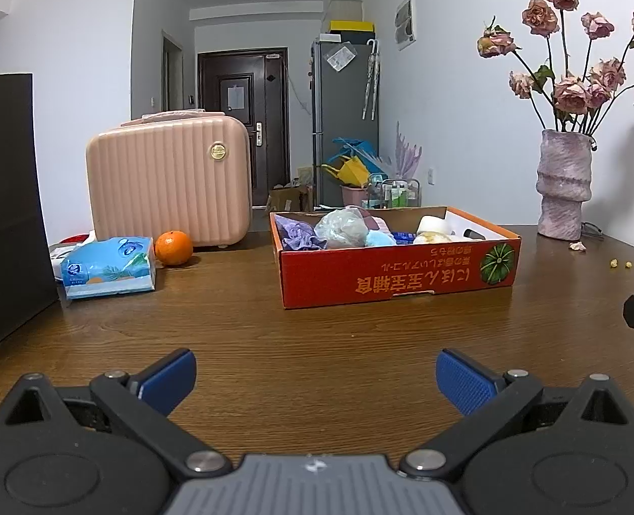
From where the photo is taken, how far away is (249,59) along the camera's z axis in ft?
14.267

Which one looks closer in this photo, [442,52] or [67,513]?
[67,513]

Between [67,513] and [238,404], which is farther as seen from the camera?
[238,404]

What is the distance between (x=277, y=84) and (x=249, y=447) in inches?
193.10

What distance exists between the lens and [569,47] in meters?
0.788

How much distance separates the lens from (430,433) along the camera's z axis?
0.241 meters

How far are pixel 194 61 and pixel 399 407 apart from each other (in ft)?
16.489

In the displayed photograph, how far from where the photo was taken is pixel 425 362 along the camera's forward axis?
1.073 feet

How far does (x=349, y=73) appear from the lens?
9.630 ft

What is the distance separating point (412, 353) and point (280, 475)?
0.307 meters

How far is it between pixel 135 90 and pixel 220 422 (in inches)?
117.29

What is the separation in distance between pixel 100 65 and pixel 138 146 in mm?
2513

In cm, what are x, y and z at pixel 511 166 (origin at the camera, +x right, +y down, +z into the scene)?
(72.6, -34.1, 125.3)

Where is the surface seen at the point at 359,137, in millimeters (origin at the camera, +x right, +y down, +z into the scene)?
(368, -1028, 3126)

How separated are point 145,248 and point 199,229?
0.519ft

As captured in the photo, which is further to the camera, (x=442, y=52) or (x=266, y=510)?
(x=442, y=52)

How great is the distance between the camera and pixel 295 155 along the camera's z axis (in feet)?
15.795

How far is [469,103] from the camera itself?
1.501 meters

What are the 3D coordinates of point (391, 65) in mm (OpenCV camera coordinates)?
(566, -1459, 2567)

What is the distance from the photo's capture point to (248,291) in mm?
491

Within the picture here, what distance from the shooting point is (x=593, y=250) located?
2.090 feet

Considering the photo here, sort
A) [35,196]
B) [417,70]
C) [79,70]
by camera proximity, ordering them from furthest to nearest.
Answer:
1. [79,70]
2. [417,70]
3. [35,196]

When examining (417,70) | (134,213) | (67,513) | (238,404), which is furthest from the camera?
(417,70)
